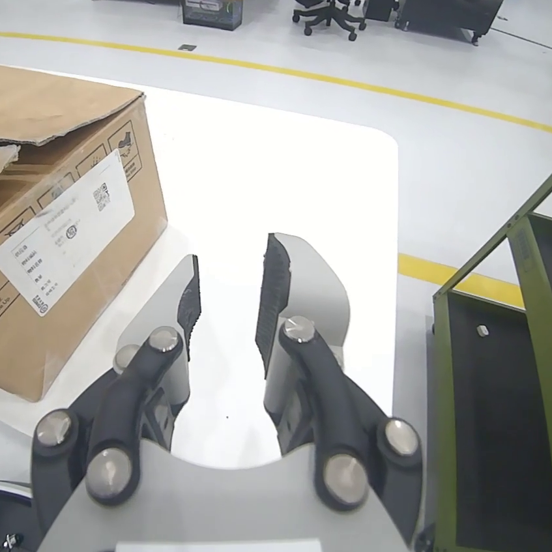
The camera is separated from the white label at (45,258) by 225mm.
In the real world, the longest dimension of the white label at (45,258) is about 125mm.
